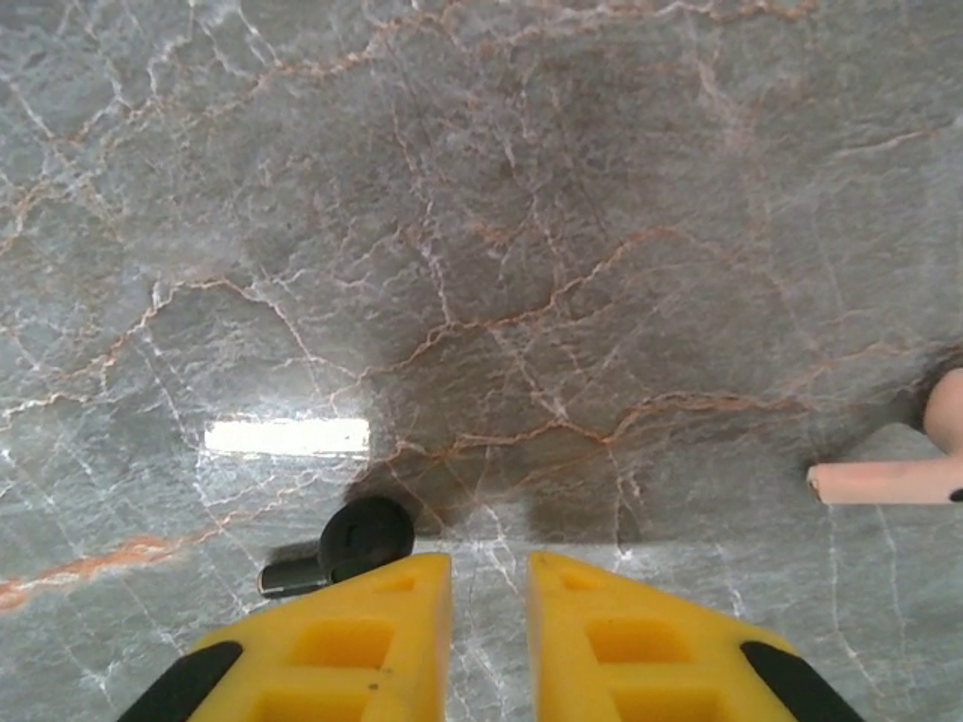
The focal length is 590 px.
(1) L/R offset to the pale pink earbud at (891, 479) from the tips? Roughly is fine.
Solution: 6 cm right
